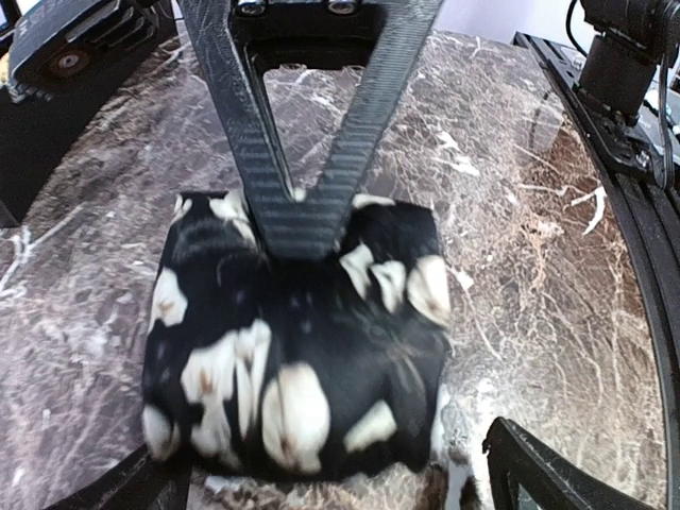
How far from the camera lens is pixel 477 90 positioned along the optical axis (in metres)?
0.256

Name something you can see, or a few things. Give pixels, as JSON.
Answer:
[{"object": "tie", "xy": [298, 361]}]

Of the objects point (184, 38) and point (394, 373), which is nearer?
point (394, 373)

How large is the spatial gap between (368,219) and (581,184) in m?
0.184

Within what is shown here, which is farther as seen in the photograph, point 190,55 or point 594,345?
point 190,55

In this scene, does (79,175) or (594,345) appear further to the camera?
(79,175)

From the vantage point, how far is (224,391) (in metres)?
0.060

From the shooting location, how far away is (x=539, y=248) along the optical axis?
0.517 feet

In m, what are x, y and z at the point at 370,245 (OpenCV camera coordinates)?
(0.009, -0.002, 0.082)

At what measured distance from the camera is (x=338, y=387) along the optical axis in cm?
6.0

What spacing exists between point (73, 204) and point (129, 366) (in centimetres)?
12.0

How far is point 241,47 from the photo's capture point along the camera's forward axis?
0.262ft

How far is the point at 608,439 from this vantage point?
100mm

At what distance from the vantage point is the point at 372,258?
7.9 centimetres

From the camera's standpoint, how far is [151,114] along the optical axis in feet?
0.781

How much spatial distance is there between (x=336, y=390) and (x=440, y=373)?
2.0cm

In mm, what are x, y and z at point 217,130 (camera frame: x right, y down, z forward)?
(-73, -81, 218)

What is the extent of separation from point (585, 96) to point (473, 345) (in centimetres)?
26.2
